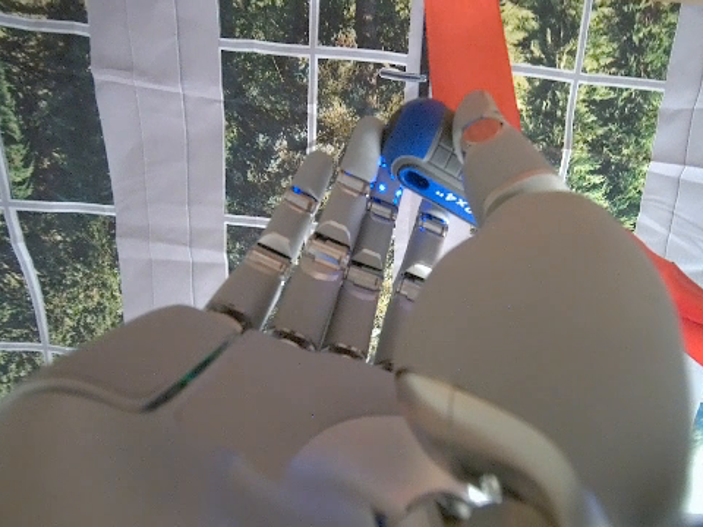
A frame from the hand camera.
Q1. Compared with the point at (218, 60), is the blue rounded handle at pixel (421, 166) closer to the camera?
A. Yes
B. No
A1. A.

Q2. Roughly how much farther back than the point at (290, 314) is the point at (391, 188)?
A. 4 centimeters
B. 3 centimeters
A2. B.

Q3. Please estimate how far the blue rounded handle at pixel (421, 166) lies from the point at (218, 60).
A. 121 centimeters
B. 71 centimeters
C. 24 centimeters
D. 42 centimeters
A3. D.

